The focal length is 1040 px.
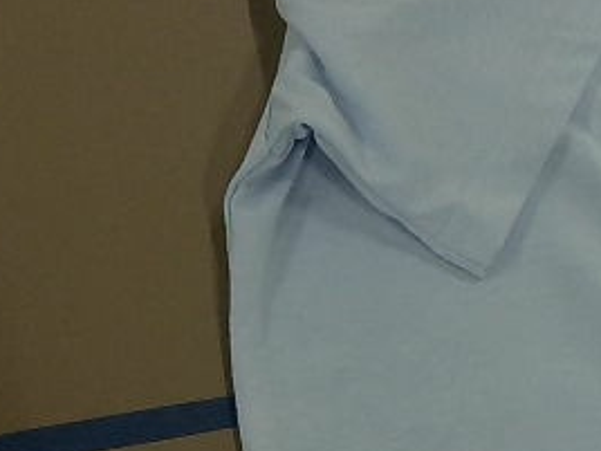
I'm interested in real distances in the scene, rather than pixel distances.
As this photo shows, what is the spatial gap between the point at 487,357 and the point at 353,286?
1.98 inches

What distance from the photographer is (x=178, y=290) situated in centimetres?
33.7

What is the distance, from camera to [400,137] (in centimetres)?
36.2

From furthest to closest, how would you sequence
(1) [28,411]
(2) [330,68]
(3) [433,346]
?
1. (2) [330,68]
2. (3) [433,346]
3. (1) [28,411]

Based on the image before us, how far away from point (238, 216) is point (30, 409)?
0.09 m

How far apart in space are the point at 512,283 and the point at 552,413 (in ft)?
0.15

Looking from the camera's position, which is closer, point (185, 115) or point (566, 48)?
point (185, 115)

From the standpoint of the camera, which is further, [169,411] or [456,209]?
[456,209]

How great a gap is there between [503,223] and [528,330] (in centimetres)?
3.8

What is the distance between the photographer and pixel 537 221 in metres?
0.36

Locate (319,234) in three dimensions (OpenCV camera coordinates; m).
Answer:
(0.006, 0.003, 0.345)

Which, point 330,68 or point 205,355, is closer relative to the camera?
point 205,355

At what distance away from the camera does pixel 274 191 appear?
34.5 cm

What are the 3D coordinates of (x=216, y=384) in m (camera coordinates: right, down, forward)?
(-0.026, 0.050, 0.329)

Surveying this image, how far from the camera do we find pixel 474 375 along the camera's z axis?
0.34 m

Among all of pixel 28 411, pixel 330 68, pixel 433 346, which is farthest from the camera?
pixel 330 68

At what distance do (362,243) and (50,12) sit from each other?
13.1cm

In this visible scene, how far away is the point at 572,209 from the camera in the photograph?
36.1 centimetres

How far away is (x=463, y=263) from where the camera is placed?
0.35 m

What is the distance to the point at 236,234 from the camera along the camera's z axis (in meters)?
0.34

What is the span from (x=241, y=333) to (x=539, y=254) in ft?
0.35

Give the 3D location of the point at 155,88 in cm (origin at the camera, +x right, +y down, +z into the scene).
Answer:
(-4.9, -4.6, 35.6)

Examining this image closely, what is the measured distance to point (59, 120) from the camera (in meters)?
0.35
